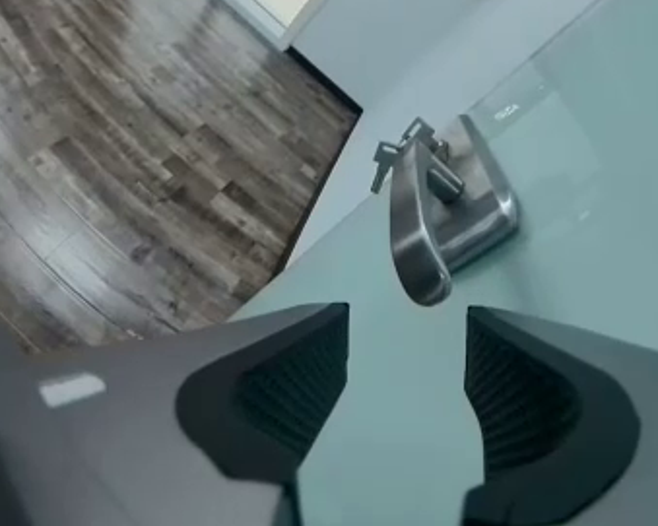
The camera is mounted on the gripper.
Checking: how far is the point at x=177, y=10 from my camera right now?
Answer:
I'd estimate 1.53 m.
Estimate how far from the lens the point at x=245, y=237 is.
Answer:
1.33 m from the camera.
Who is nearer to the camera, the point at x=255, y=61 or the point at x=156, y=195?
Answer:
That would be the point at x=156, y=195.
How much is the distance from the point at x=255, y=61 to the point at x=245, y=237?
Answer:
1.49 m or so.
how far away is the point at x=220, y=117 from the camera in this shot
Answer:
It's 1.49 m away.
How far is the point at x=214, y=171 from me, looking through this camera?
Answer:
Maybe 1.36 m.
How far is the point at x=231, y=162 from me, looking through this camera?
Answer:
That's 1.44 m.
